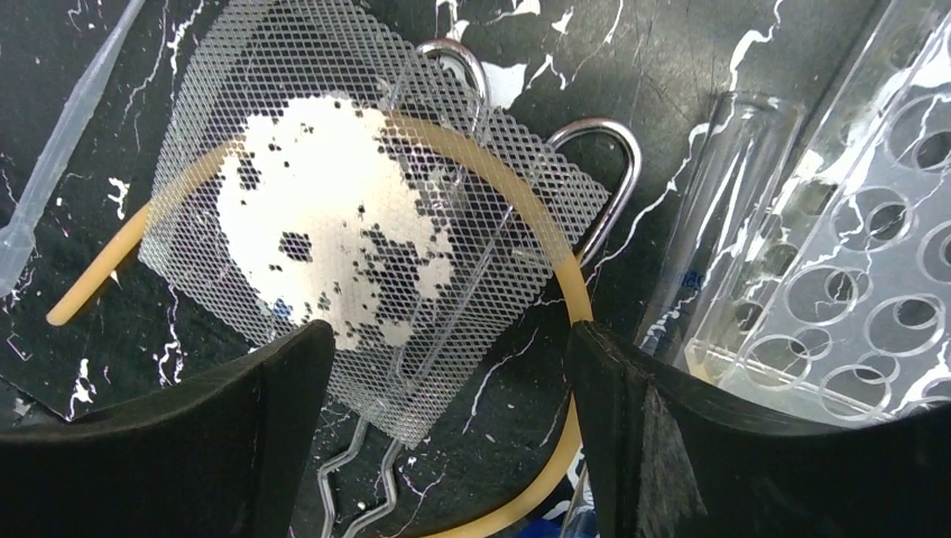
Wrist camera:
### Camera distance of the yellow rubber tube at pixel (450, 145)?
Maybe 15 centimetres.

